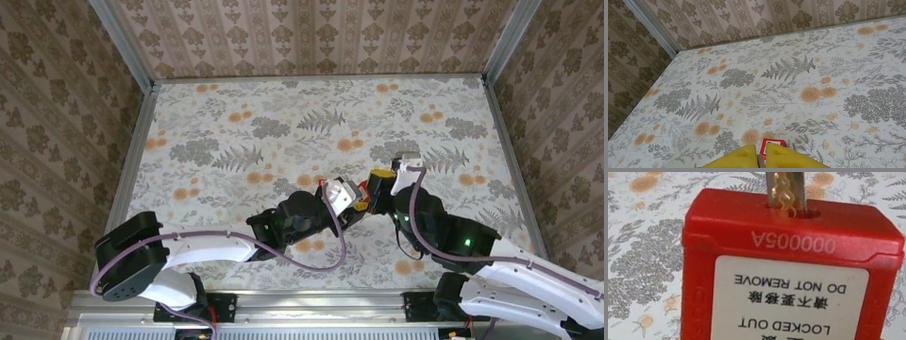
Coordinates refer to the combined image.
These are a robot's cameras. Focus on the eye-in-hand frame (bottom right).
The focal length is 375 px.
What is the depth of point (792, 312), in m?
0.067
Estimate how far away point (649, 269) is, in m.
0.402
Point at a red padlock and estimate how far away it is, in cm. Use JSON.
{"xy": [787, 308], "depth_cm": 6.7}
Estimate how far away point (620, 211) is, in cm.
48.9
